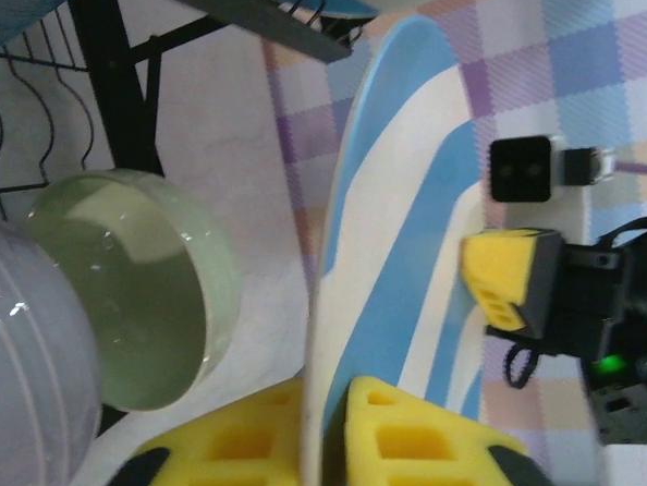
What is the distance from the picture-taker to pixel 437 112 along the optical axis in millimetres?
154

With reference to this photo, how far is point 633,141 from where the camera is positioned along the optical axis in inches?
24.10

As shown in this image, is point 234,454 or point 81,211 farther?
point 81,211

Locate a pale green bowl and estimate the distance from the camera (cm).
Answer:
[144, 281], 31.8 cm

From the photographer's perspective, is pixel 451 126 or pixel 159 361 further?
pixel 159 361

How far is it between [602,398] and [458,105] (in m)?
0.253

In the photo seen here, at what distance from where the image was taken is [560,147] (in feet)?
0.850

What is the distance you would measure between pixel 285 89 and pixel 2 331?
72.9 centimetres

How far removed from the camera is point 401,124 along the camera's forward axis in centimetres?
12.7

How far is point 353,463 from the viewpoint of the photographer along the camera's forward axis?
0.195ft

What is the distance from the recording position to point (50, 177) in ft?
1.014

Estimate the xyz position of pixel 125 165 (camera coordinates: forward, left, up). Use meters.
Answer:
(0.356, 0.166, 0.065)

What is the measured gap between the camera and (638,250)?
28.2 cm

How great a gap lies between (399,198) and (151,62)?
0.277 metres

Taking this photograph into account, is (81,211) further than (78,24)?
No

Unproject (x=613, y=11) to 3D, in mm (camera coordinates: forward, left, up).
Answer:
(600, -412, 329)

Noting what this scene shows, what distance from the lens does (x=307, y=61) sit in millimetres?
773

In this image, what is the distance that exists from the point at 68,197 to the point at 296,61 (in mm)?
605
